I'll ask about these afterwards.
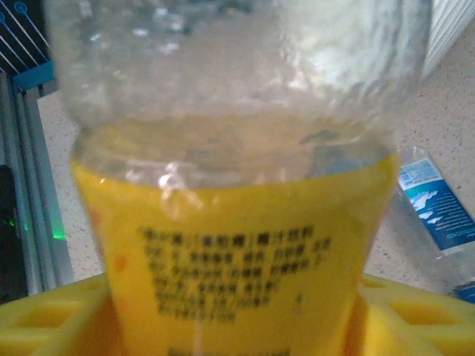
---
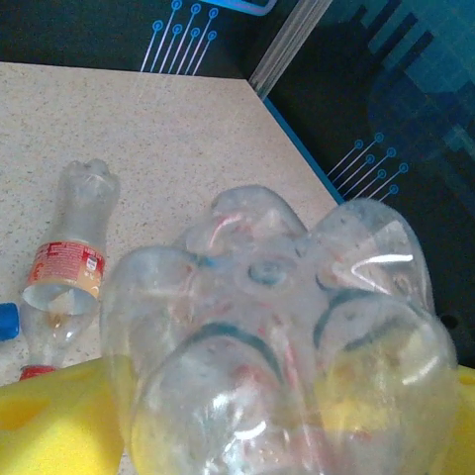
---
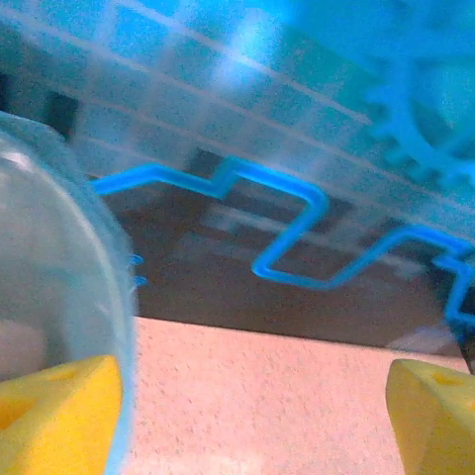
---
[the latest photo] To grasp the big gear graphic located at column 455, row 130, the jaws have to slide right.
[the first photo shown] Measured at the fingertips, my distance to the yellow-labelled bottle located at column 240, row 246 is 2.0 in.
